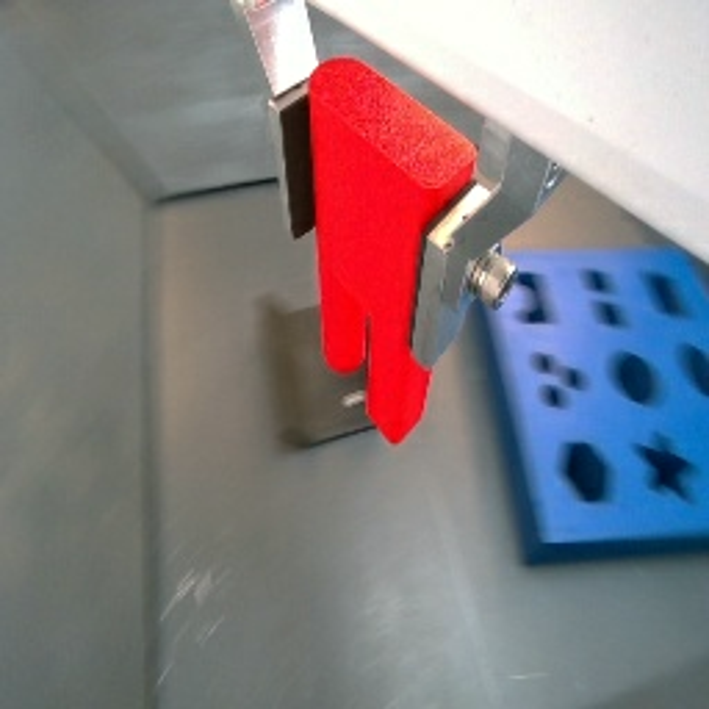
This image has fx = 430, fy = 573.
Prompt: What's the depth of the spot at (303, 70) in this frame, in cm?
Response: 12.9

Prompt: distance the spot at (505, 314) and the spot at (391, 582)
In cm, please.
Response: 21.7

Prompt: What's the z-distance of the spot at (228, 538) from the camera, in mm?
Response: 370

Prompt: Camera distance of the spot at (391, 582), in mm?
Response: 358

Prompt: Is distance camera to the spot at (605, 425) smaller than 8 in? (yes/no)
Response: No.

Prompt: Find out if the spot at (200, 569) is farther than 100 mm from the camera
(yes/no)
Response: Yes.

